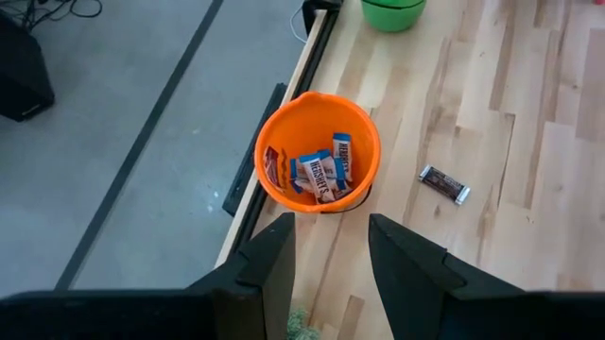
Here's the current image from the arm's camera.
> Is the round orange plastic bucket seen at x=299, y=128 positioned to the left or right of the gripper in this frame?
Left
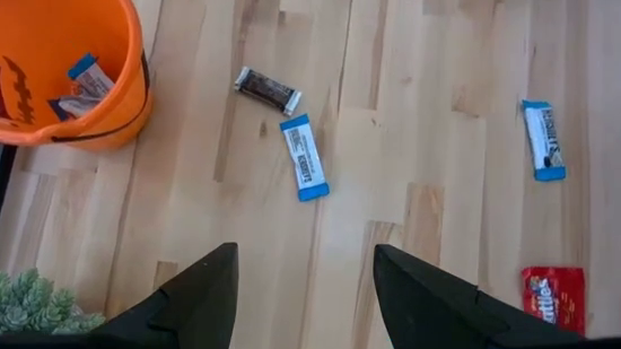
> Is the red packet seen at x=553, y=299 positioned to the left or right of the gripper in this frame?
Right
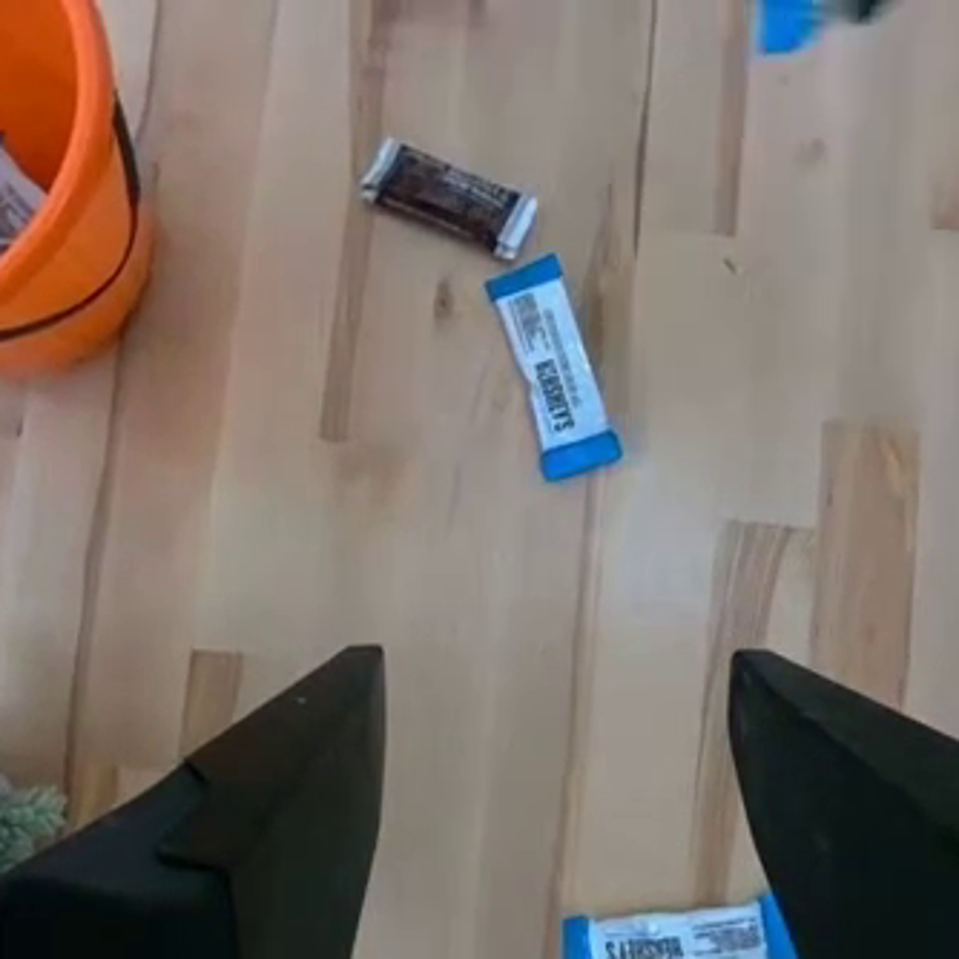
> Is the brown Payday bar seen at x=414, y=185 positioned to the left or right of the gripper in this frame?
Left
